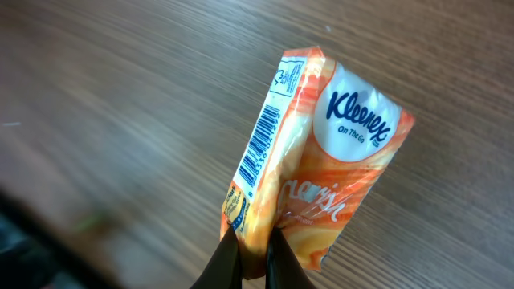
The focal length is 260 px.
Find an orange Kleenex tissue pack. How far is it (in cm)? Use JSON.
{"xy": [332, 128], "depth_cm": 7.8}
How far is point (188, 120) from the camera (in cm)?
23.7
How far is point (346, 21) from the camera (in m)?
0.18
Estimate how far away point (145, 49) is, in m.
0.24
